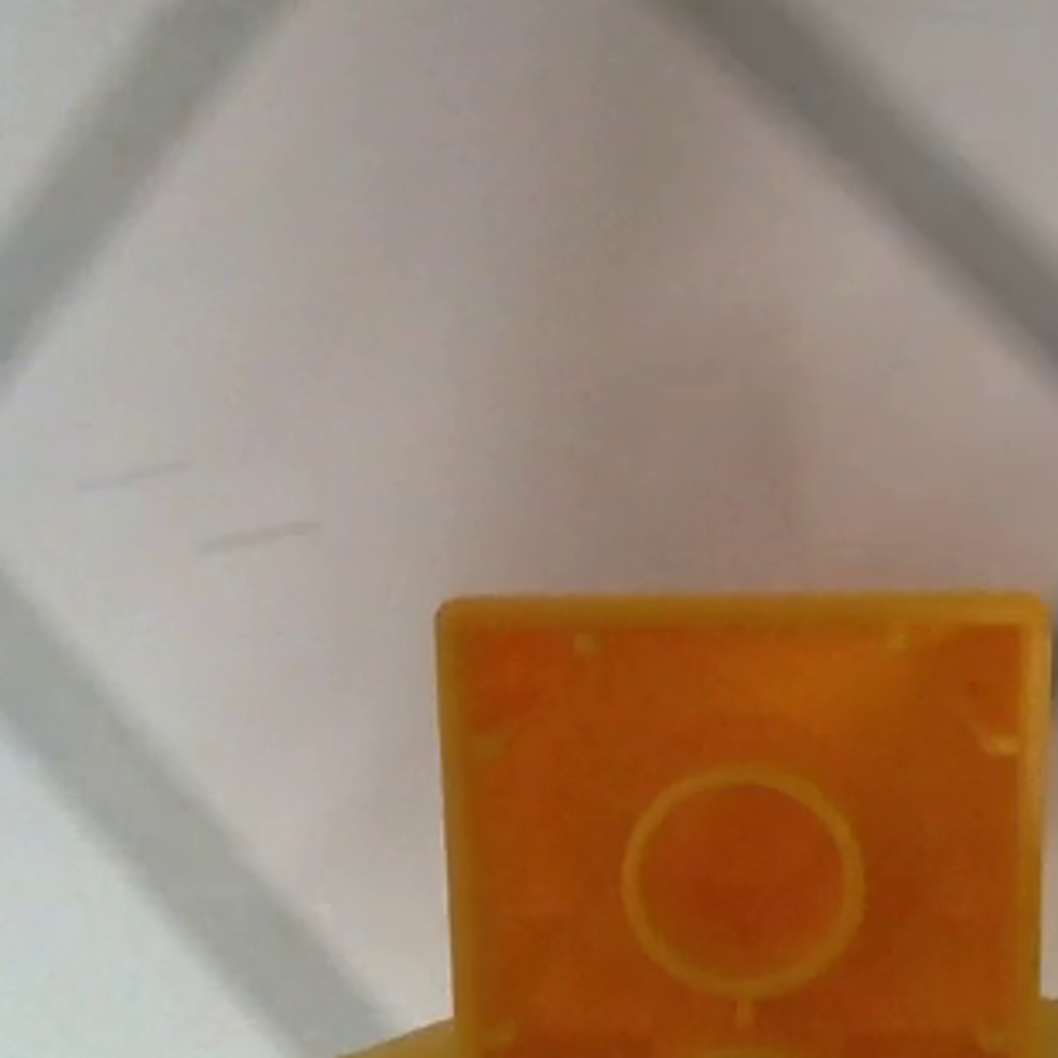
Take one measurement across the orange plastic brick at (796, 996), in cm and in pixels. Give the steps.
Physical size ≈ 3.0 cm
Edges: (459, 996), (1035, 996)
Size in the image = 1035 - 459 = 576 px
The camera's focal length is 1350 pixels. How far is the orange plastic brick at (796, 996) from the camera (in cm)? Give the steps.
Distance from the camera = focal length × physical size / size in the image = 1350 × 3.0 / 576 = 7.0 cm
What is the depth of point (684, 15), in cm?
12.0
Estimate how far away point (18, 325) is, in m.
0.141
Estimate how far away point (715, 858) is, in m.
0.069
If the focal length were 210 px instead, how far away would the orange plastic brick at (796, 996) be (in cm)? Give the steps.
Distance from the camera = focal length × physical size / size in the image = 210 × 3.0 / 576 = 1.1 cm
